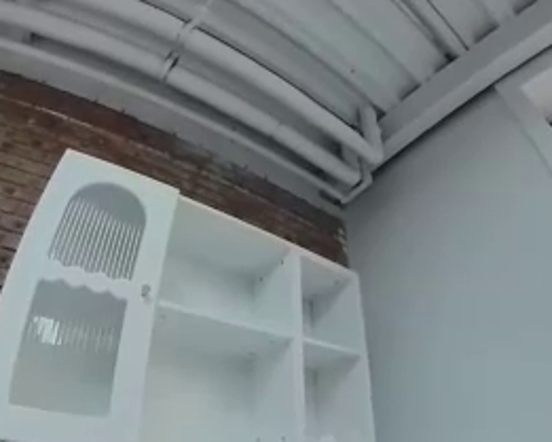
Measured from the camera, the spot at pixel (390, 333) sits behind the spot at pixel (191, 400) by 0.52 metres.
Measured from the camera, the spot at pixel (343, 174) sits behind the spot at pixel (548, 263) by 0.75 metres.
Measured from the camera, the spot at pixel (242, 51) sits behind the spot at pixel (60, 430) by 1.18 metres.
The z-distance from the camera to the spot at pixel (225, 185) is 1.53 metres.
The Euclidean distance from the spot at pixel (548, 263) to the spot at pixel (242, 51) measures 1.61 metres.
From the spot at pixel (390, 333) to the spot at pixel (225, 185) it is 1.02 metres.
Measured in 3D, the distance from the spot at pixel (343, 174) to the spot at pixel (60, 430) is 1.53 metres.
